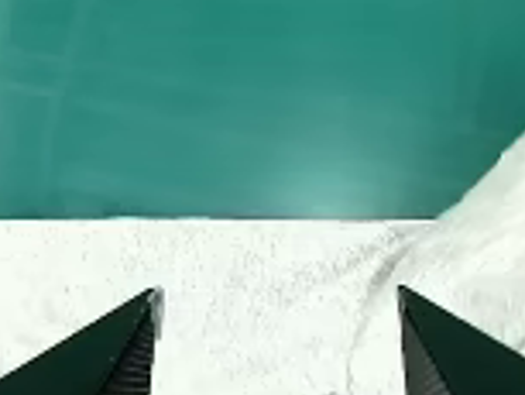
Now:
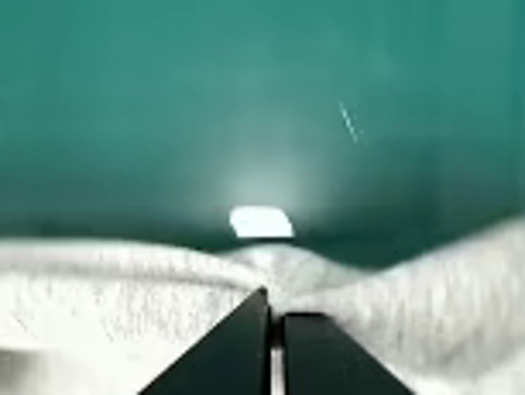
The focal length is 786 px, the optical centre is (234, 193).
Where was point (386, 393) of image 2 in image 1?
on the gripper
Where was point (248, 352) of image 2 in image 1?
on the gripper
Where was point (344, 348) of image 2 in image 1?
on the gripper
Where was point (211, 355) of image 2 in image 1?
on the gripper
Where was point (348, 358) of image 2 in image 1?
on the gripper
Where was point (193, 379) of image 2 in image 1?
on the gripper
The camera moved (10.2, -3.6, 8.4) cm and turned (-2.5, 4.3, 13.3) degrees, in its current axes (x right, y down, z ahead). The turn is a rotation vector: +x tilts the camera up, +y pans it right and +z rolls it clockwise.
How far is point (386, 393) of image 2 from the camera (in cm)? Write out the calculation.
Match in image 1: it moves with the camera, so can't triangulate
Estimated depth ≈ 11.8 cm
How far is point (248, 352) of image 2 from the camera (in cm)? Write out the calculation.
Match in image 1: it moves with the camera, so can't triangulate
Estimated depth ≈ 13.2 cm
